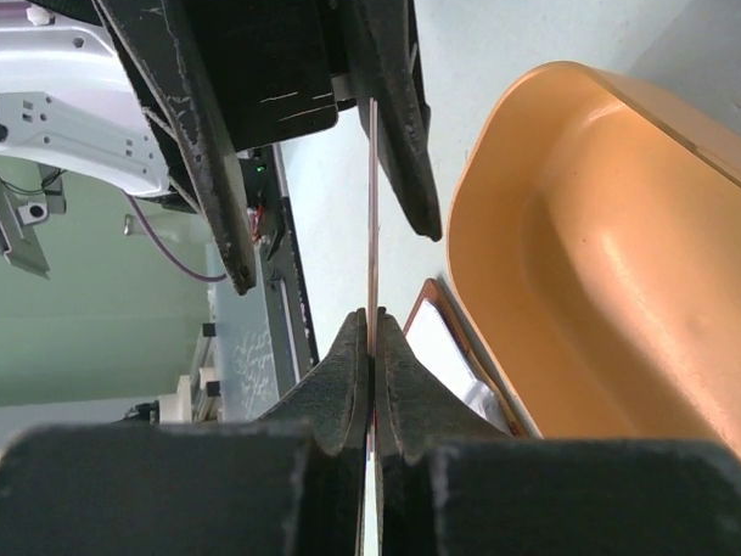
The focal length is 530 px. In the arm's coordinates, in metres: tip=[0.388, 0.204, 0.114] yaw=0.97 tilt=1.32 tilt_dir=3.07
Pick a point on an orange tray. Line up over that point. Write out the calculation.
Orange tray: at (672, 285)
Where the gripper would land: (621, 321)
Error right in the picture ≈ 0.021 m
Error up in the picture ≈ 0.012 m
Picture right, in the arm's axes = (cos(yaw), sin(yaw)) = (cos(0.97), sin(0.97)) = (0.565, 0.825)
Picture up, in the arm's axes = (-sin(yaw), cos(yaw)) = (-0.825, 0.565)
Move = error right * picture right + error up * picture up = 0.021 * (0.565, 0.825) + 0.012 * (-0.825, 0.565) = (0.002, 0.024) m
Target = tip + move = (0.388, 0.204) + (0.002, 0.024) = (0.390, 0.228) m
Distance to move = sqrt(0.002^2 + 0.024^2) = 0.024 m
Lined up to begin with (within 0.02 m)? 0.024 >= 0.02, so no
